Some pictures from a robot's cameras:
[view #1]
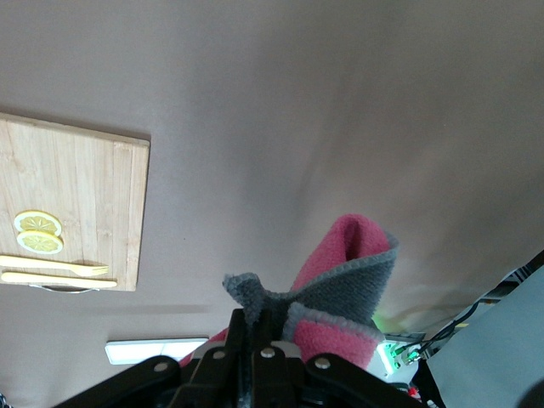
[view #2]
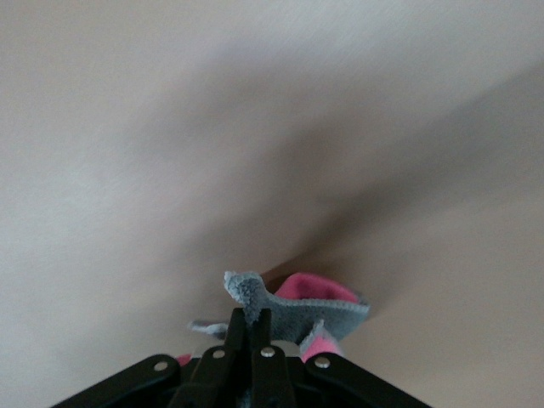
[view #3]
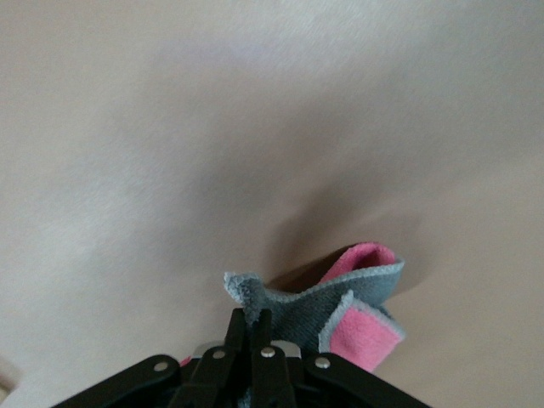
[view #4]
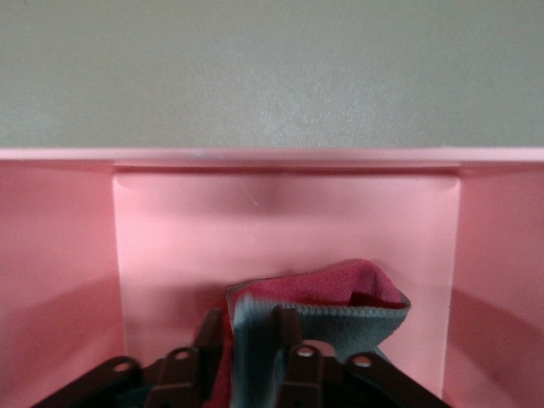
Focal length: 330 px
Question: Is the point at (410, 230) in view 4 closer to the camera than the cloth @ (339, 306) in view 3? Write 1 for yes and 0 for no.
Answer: 0

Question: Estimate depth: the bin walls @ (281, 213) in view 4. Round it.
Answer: 21cm

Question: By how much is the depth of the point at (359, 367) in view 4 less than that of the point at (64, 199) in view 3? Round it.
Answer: 10cm

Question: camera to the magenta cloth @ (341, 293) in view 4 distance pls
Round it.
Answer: 18cm

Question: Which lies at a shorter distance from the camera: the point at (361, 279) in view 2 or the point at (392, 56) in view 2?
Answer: the point at (392, 56) in view 2

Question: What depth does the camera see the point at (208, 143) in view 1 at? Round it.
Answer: 44cm

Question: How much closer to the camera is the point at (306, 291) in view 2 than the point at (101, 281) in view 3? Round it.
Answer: 4cm

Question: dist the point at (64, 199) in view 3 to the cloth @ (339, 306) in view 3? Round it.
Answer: 18cm

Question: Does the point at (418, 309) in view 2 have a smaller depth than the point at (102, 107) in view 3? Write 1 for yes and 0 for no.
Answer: 0

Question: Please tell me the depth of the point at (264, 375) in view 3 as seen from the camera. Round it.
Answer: 10cm

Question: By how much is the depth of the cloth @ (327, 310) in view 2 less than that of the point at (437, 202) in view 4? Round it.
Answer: 3cm

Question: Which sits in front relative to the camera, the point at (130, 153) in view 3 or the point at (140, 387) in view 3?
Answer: the point at (140, 387) in view 3

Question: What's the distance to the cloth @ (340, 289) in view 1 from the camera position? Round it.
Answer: 16cm

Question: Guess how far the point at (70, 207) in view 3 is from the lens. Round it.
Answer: 21cm

